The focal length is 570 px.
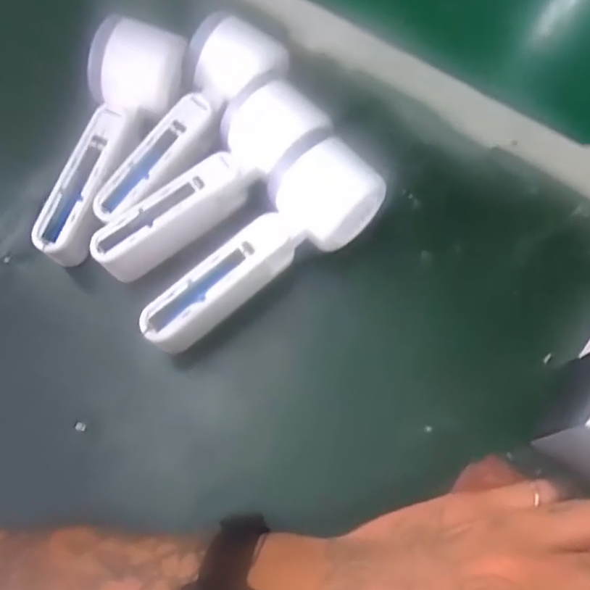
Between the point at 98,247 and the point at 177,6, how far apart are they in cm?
24.1

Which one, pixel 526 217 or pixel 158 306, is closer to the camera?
pixel 158 306

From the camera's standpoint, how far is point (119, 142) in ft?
1.167

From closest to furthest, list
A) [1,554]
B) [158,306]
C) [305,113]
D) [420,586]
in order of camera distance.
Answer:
[420,586] < [1,554] < [158,306] < [305,113]

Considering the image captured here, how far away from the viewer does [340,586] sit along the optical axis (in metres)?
0.234

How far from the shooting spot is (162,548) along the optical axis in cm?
25.5

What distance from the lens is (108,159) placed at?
13.77 inches

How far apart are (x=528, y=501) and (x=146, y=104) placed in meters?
0.312

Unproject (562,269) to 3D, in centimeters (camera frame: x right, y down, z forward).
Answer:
(17.3, -1.7, 36.6)

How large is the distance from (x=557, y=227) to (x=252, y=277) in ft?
0.659

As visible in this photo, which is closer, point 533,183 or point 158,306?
point 158,306

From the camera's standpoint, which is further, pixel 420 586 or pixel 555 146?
pixel 555 146

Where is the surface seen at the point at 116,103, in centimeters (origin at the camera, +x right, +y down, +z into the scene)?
(-11.3, -12.1, 35.8)

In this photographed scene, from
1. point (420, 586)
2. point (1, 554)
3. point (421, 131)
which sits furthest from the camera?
point (421, 131)

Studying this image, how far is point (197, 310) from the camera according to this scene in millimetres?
317

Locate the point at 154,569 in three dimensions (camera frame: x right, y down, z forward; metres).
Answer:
(-0.061, 0.118, 0.245)

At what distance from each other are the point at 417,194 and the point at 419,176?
0.013 metres

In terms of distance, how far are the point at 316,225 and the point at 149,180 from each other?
10.7 centimetres

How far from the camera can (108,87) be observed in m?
0.359

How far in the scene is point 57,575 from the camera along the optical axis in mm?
245

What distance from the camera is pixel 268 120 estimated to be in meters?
0.348

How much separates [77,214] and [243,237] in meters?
0.102

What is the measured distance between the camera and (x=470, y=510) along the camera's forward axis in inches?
9.81
